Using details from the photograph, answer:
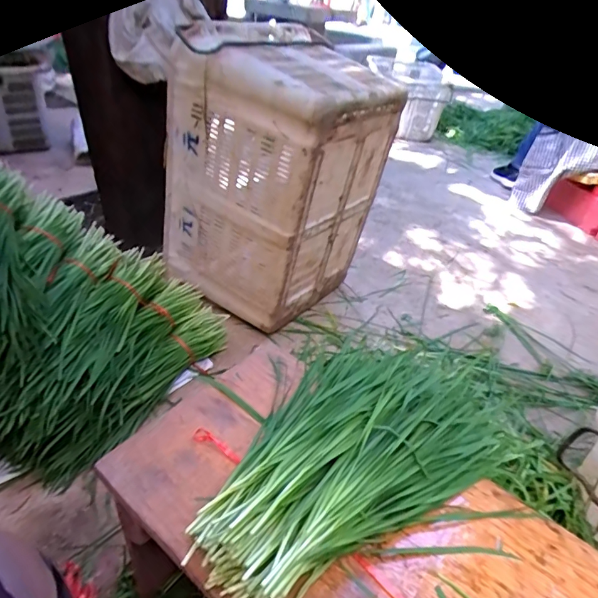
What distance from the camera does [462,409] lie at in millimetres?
592

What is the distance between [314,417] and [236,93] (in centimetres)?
63.4

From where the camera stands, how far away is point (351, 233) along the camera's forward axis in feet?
3.838

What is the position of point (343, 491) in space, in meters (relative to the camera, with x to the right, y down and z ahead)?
(0.043, 0.186, 0.434)

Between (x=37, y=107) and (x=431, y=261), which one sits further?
(x=37, y=107)

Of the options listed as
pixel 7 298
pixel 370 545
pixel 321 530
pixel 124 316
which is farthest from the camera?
pixel 124 316

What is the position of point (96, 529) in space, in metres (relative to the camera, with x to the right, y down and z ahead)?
(-0.330, 0.376, 0.733)

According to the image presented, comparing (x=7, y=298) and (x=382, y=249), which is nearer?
(x=7, y=298)

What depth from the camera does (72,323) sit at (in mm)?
844

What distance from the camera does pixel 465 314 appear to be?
1244mm

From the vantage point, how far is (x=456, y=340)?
1.156 m

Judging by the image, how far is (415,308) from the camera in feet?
4.132

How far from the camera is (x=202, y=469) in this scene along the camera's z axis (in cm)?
51.0

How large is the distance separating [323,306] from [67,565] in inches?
30.78

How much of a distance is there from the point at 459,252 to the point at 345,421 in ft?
3.795

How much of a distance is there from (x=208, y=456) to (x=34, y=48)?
230.8 centimetres

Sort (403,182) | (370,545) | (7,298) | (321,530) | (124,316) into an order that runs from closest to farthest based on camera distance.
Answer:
(321,530), (370,545), (7,298), (124,316), (403,182)

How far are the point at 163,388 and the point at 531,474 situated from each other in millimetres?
680

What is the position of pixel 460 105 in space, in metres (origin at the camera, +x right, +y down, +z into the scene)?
(0.903, -1.082, 2.515)

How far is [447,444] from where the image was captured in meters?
0.536

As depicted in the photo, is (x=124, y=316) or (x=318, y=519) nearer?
(x=318, y=519)

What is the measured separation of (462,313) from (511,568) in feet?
2.832

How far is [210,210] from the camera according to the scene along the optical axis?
3.449ft
